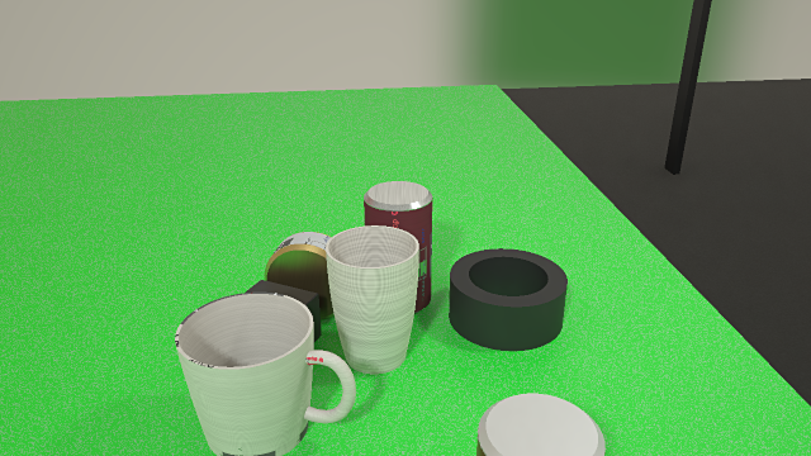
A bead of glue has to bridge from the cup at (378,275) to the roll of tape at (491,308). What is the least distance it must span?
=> ~5 centimeters.
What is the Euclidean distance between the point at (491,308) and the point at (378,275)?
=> ~13 centimeters.
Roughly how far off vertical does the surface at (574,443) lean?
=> ~90 degrees.
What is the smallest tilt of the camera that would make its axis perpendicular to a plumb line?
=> ~26 degrees.
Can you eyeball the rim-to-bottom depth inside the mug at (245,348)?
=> ~8 centimeters.
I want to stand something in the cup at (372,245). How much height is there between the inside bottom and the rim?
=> ~11 centimeters.
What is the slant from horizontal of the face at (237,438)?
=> ~83 degrees.
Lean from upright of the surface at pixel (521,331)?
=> ~0 degrees.
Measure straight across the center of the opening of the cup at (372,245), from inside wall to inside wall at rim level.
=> ~7 centimeters.
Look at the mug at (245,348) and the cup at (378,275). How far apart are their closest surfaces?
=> ~4 centimeters.
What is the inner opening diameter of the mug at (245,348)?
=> ~9 centimeters.
